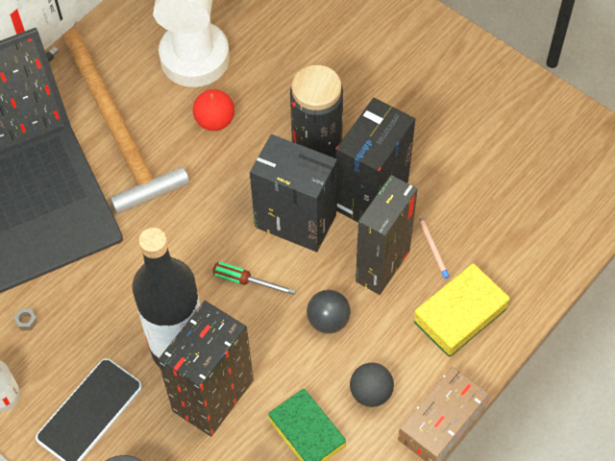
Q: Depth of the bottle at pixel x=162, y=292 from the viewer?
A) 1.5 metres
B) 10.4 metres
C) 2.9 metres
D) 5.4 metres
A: A) 1.5 metres
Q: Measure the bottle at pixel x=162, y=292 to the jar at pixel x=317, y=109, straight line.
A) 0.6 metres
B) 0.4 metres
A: B) 0.4 metres
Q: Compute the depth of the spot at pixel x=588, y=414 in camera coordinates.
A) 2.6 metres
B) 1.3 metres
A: A) 2.6 metres
